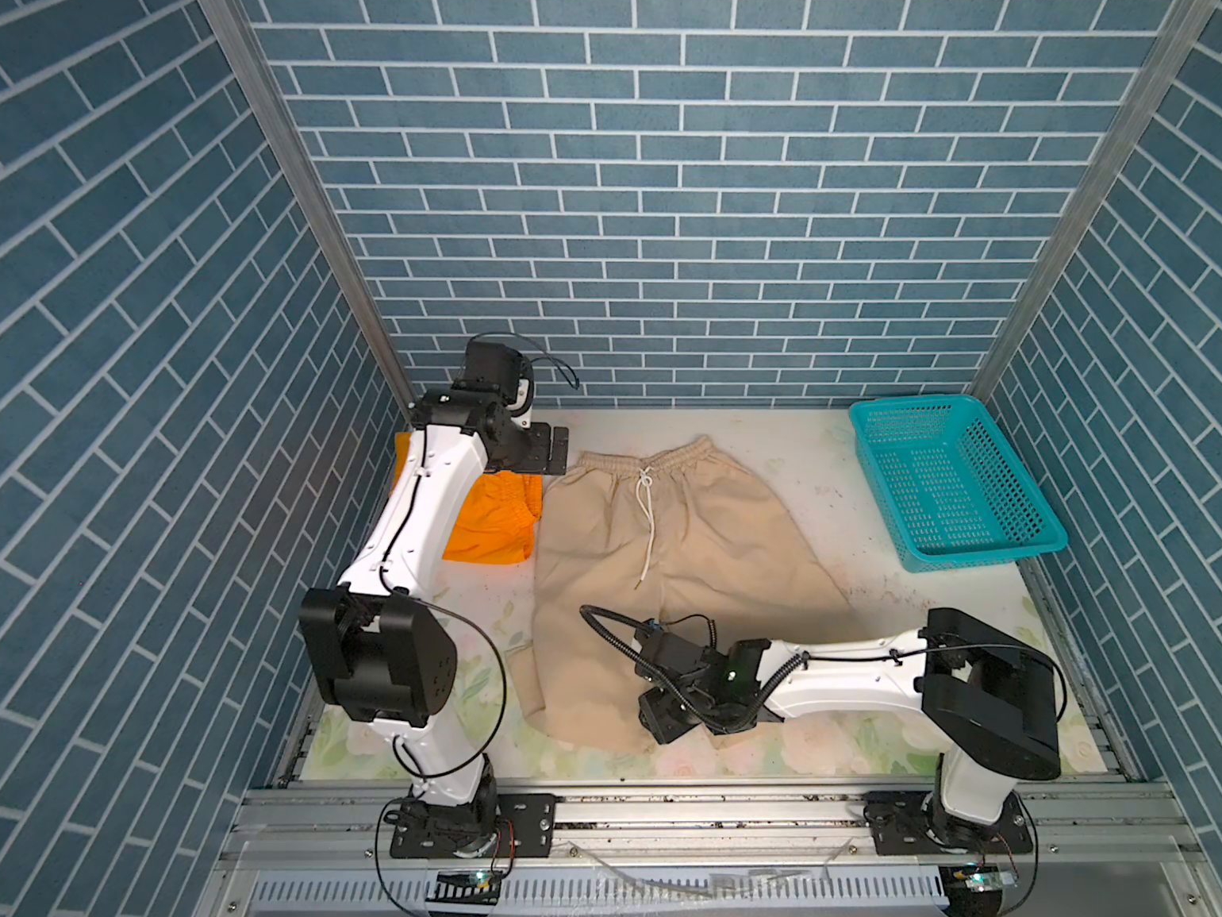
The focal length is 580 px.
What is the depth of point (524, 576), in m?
0.991
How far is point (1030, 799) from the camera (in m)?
0.785
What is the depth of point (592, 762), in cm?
80.6
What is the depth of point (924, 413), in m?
1.136
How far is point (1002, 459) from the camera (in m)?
1.050
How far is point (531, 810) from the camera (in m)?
0.761
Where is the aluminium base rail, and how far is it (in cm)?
(1137, 824), 76.6 cm
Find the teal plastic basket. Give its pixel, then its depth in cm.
(950, 496), 110.7 cm
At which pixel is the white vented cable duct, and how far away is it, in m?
(566, 891), 0.710 m
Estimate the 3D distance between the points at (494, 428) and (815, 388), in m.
0.818
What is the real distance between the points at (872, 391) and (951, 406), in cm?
16.9
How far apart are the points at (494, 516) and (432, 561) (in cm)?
52.9
